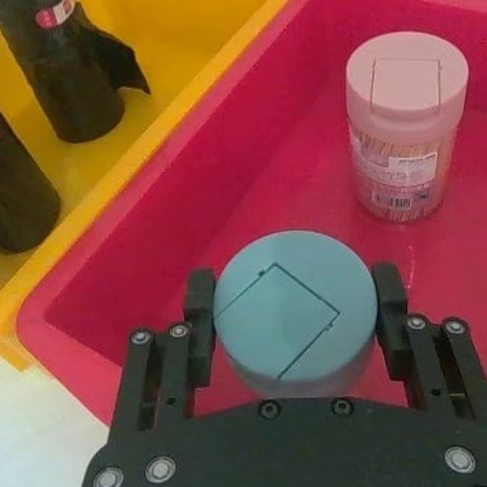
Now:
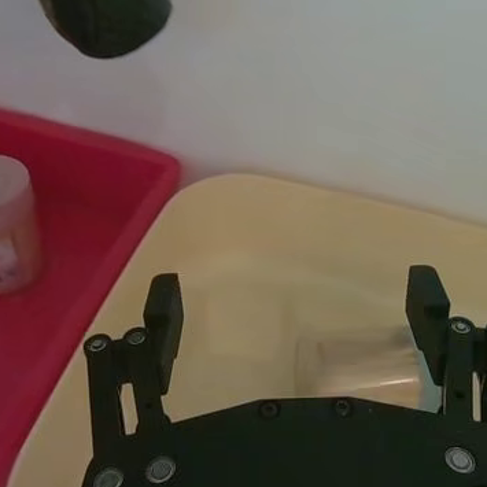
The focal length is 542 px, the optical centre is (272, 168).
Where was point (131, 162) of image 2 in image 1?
out of view
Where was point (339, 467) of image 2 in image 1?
on the gripper
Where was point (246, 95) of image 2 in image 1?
out of view
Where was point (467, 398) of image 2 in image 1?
on the gripper
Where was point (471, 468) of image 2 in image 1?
on the gripper
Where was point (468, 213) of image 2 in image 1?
out of view
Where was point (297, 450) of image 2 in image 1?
on the gripper
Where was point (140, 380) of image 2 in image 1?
on the gripper
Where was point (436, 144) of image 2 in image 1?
out of view
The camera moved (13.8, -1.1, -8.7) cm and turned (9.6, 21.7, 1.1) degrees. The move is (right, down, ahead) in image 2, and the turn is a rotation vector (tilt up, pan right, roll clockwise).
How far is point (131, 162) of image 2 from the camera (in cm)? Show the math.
In image 1: out of view, so can't triangulate
Estimated depth ≈ 37.5 cm
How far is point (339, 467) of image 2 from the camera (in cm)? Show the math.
In image 1: it moves with the camera, so can't triangulate
Estimated depth ≈ 9.9 cm
